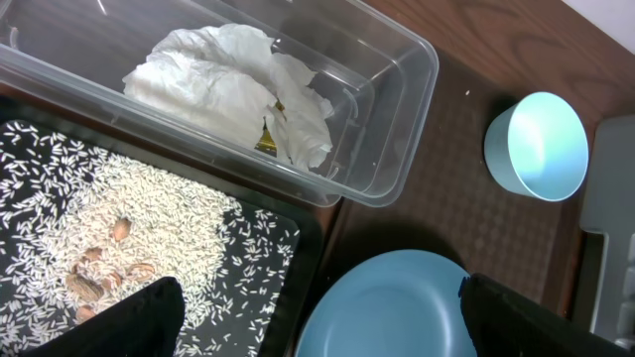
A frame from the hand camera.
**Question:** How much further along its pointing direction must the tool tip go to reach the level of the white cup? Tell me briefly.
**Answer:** The white cup is 11.7 inches ahead.

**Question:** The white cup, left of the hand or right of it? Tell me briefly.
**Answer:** My answer: right.

